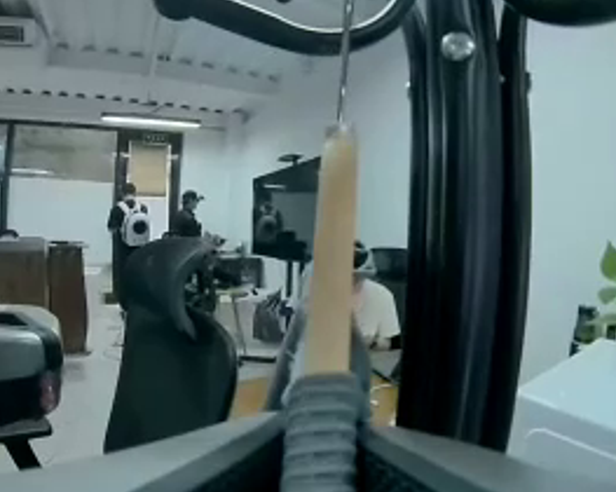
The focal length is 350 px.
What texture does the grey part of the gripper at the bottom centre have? Ridged, with raised bands
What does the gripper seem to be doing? Holding up a thin-tipped tool
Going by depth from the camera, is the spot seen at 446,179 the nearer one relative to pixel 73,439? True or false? true
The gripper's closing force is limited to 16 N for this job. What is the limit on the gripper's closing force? The closing force is limited to 16 N.
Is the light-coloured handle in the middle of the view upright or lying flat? The handle is upright.
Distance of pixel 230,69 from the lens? 11.4ft
